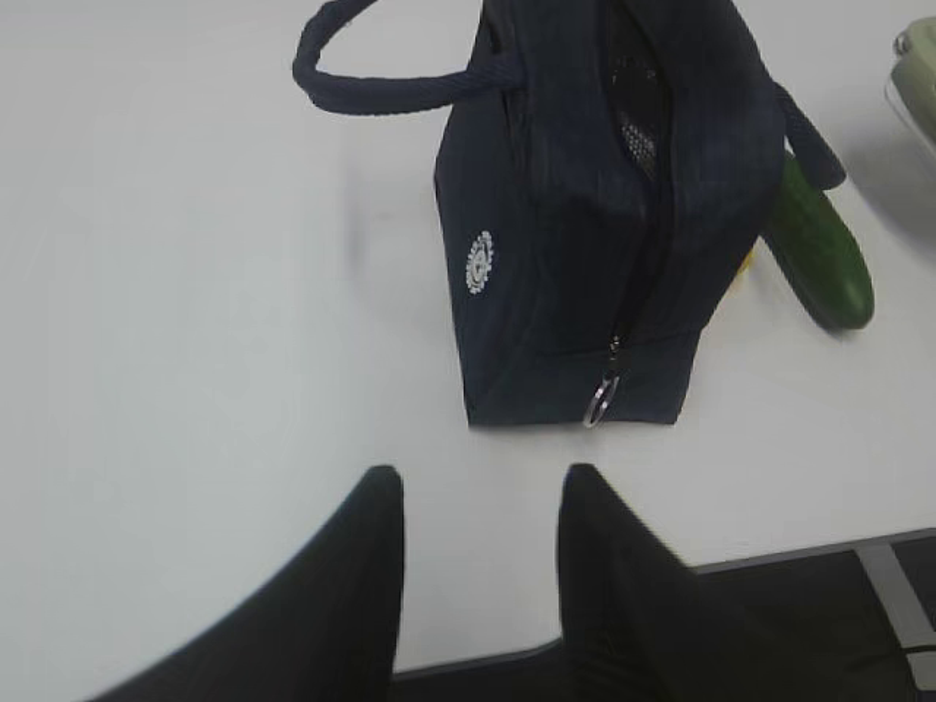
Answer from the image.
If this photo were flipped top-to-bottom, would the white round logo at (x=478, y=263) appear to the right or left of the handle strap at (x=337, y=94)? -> right
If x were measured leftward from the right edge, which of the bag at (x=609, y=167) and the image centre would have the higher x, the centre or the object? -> the centre
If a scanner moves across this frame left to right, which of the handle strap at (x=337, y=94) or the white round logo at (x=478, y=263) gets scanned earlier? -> the handle strap
